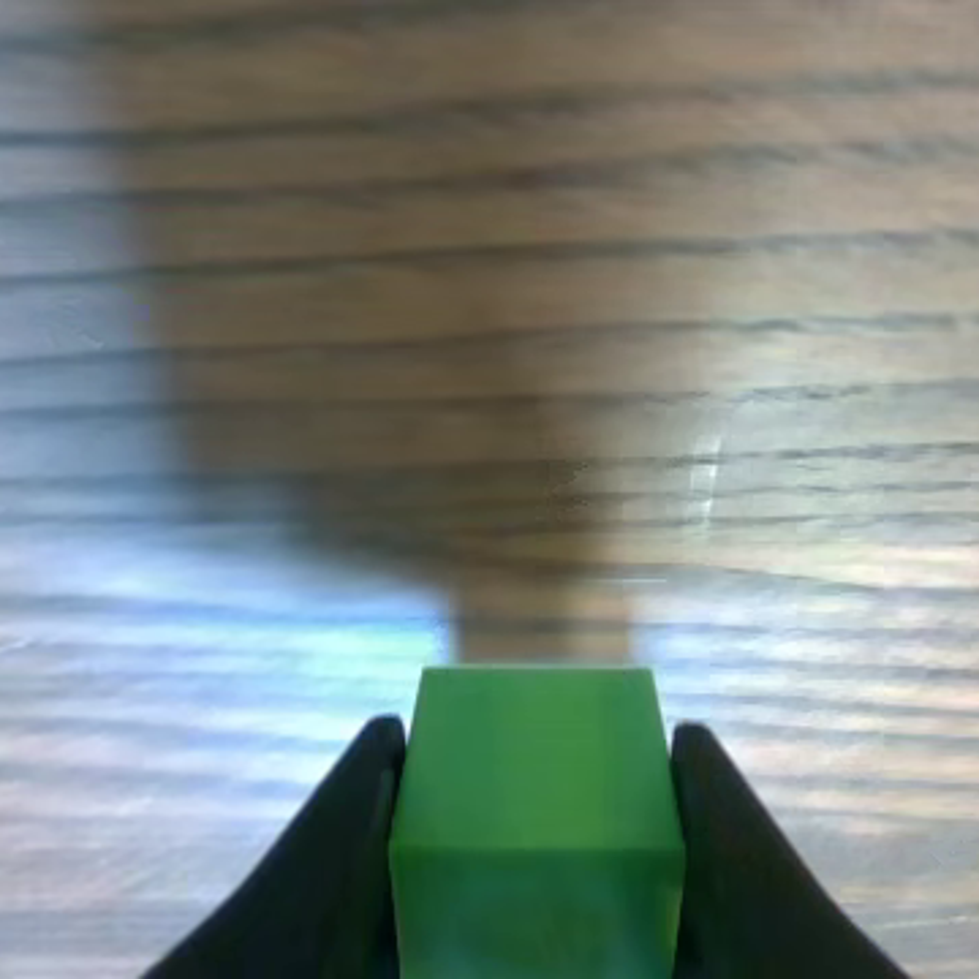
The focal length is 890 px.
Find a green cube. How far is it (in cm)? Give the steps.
Position in the image: (539, 852)
Edges: (395, 822), (678, 822)
Size in pixels = 678 - 395 = 283 px
Physical size ≈ 2.4 cm
Depth = focal length · physical size / size in pixels = 890 · 2.4 / 283 = 7.5 cm
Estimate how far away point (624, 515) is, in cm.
11.4
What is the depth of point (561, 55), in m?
0.09
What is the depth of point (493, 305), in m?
0.10
